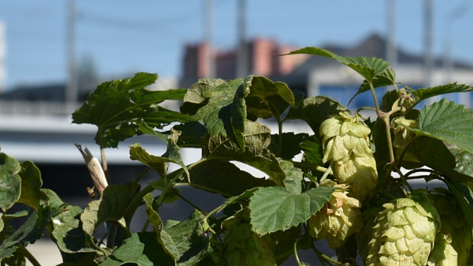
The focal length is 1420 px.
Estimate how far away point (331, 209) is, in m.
0.592
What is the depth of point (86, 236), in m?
0.628
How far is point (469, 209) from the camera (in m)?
0.594
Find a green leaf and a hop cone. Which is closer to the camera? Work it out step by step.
Green leaf: at (128, 109), depth ~ 68.9 cm
Hop cone: at (399, 243), depth ~ 57.4 cm
Comparison: 57.4 < 68.9
Closer to the camera: hop cone
